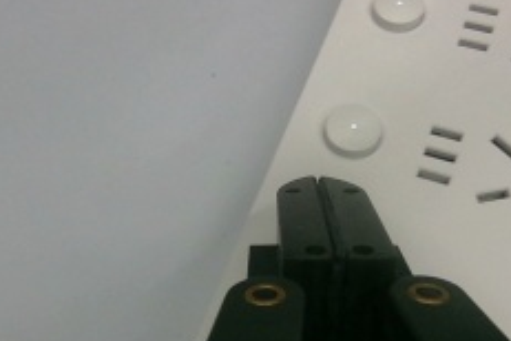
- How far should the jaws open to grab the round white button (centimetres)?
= 1.5
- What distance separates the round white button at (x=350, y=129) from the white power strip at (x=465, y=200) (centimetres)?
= 3.4
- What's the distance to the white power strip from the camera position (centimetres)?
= 11.7
